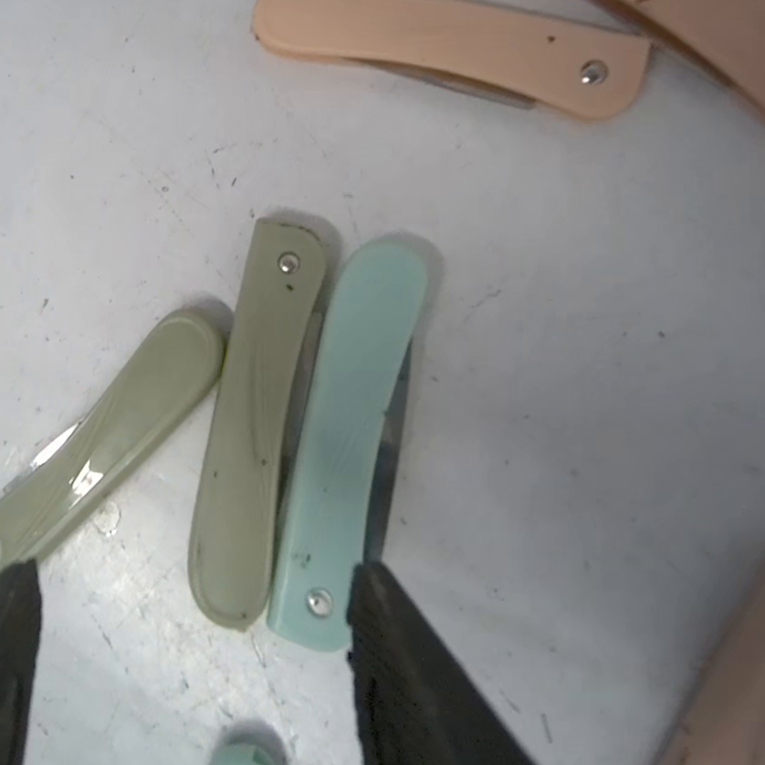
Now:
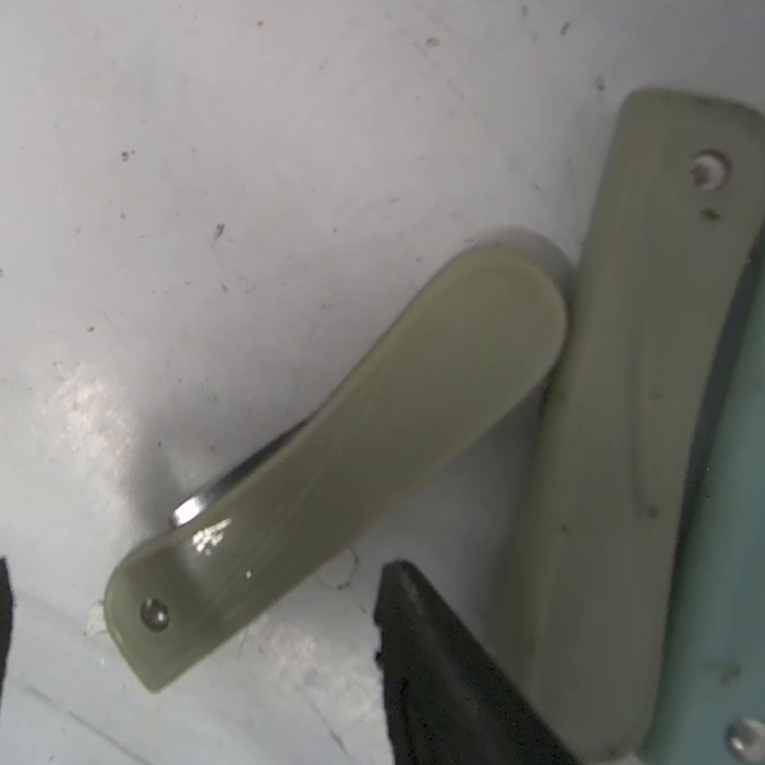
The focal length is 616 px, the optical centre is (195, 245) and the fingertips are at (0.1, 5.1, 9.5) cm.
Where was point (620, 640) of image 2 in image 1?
[247, 542]
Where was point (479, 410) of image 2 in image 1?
[172, 406]
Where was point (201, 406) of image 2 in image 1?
[30, 415]
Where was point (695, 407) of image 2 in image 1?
[283, 398]
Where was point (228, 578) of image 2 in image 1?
[37, 526]
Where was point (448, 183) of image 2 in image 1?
[173, 271]
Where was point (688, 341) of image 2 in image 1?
[279, 360]
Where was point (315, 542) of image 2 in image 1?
[89, 498]
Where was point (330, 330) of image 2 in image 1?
[107, 364]
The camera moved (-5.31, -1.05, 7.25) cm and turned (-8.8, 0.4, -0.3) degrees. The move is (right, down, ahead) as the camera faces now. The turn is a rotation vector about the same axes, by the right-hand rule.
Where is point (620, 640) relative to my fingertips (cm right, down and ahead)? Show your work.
In image 1: (247, 542)
Lens distortion: small
Without the rotation = (247, 542) rotated by (8.8, -0.4, 0.3) degrees = (239, 433)
Parallax in x = 239 - 620 = -381 px
Pixels from centre = 239 - 195 = 44 px
Depth = (focal length × move right - pixels from centre × move ahead) / parallax = (616 × (-5.31) - 44 × 7.25) / (-381) = (-3270.96 - 319) / (-381) = -3589.96 / (-381) = 9.4 cm
Right of the camera ≈ 6.5 cm
Down from the camera ≈ 5.7 cm
From the fingertips = (right, down, depth) - fingertips = (6.5, 5.7, 9.4) - (0.1, 5.1, 9.5) = (6.4, 0.6, -0.1) cm
Between the fingers? no
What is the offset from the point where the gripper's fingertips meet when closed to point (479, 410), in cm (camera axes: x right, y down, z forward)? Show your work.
In image 1: (172, 406)
Lens distortion: small
Without the rotation = (172, 406) rotated by (8.8, -0.4, 0.3) degrees = (168, 308)
Parallax in x = 168 - 479 = -311 px
Pixels from centre = 168 - 195 = -27 px
Depth = (focal length × move right - pixels from centre × move ahead) / parallax = (616 × (-5.31) - (-27) × 7.25) / (-311) = (-3270.96 - (-195.75)) / (-311) = -3075.21 / (-311) = 9.9 cm
Right of the camera ≈ 4.6 cm
Down from the camera ≈ 2.5 cm
From the fingertips = (right, down, depth) - fingertips = (4.6, 2.5, 9.9) - (0.1, 5.1, 9.5) = (4.5, -2.6, 0.4) cm
Between the fingers? no
